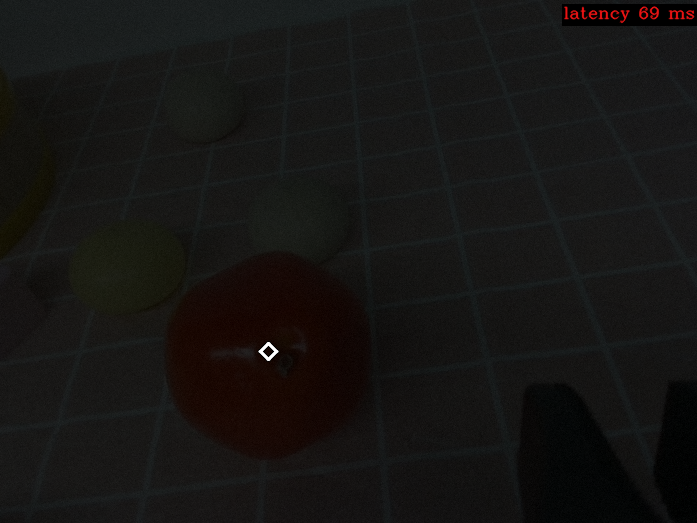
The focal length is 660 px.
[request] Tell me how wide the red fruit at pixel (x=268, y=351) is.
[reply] 7.7 cm
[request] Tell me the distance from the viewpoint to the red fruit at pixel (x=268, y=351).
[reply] 22.1 cm
